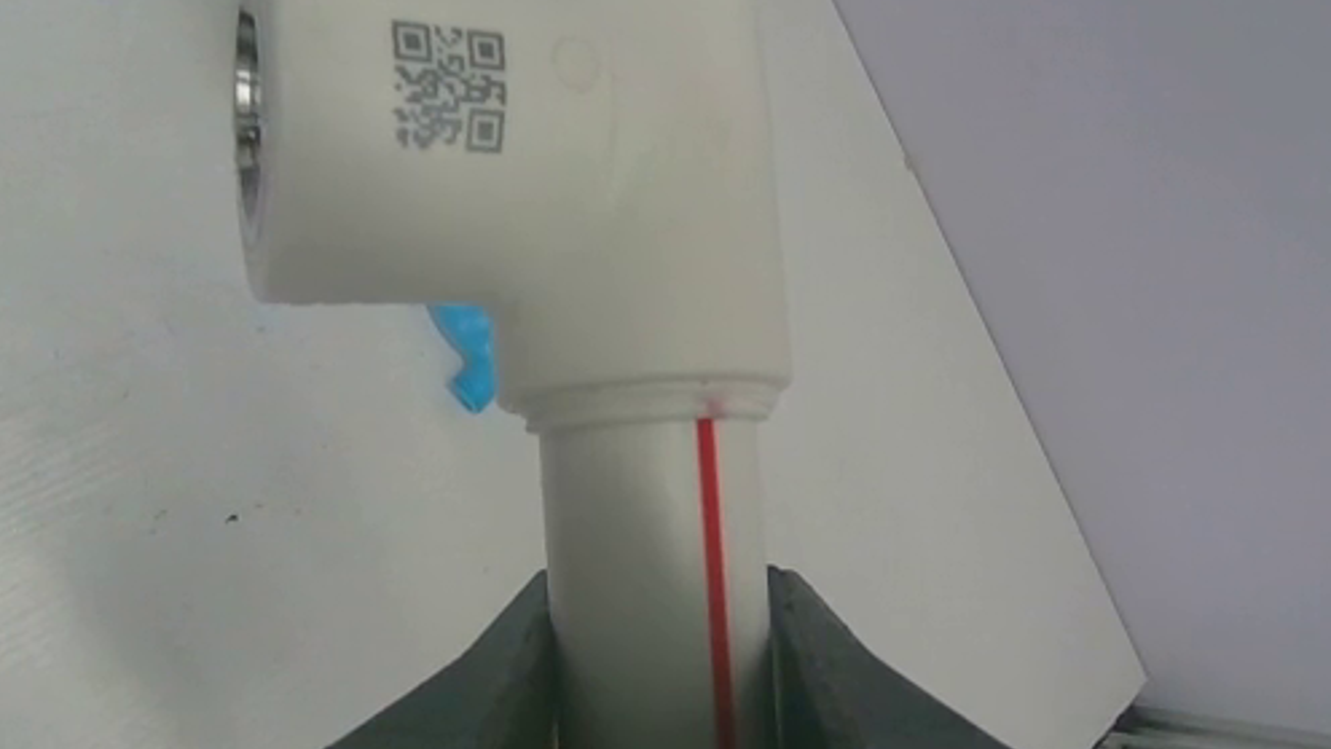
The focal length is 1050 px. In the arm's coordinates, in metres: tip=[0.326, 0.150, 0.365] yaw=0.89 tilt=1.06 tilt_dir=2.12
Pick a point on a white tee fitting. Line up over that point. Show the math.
White tee fitting: pixel (505, 119)
Where the gripper would land: (263, 574)
Error right in the picture ≈ -0.042 m, after correcting for the viewing angle (in raw pixels, the point is right of the landing spot)
Error up in the picture ≈ 0.044 m
Picture right, in the arm's axes = (cos(yaw), sin(yaw)) = (cos(0.89), sin(0.89)) = (0.629, 0.777)
Picture up, in the arm's axes = (-sin(yaw), cos(yaw)) = (-0.777, 0.629)
Move = error right * picture right + error up * picture up = -0.042 * (0.629, 0.777) + 0.044 * (-0.777, 0.629) = (-0.061, -0.005) m
Target = tip + move = (0.326, 0.150) + (-0.061, -0.005) = (0.265, 0.145) m
Distance to move = sqrt((-0.061)^2 + (-0.005)^2) = 0.061 m
Lined up before the move (within 0.02 m)? 0.061 >= 0.02, so no
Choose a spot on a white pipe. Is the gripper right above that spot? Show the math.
White pipe: pixel (656, 548)
Where the gripper would land: (263, 574)
Error right in the picture ≈ -0.022 m, after correcting for the viewing angle (in raw pixels, the point is right of the landing spot)
Error up in the picture ≈ 0.007 m
Picture right, in the arm's axes = (cos(yaw), sin(yaw)) = (cos(0.89), sin(0.89)) = (0.629, 0.777)
Picture up, in the arm's axes = (-sin(yaw), cos(yaw)) = (-0.777, 0.629)
Move = error right * picture right + error up * picture up = -0.022 * (0.629, 0.777) + 0.007 * (-0.777, 0.629) = (-0.019, -0.013) m
Target = tip + move = (0.326, 0.150) + (-0.019, -0.013) = (0.307, 0.137) m
Distance to move = sqrt((-0.019)^2 + (-0.013)^2) = 0.023 m
Lined up (within 0.02 m)? 0.023 >= 0.02, so no
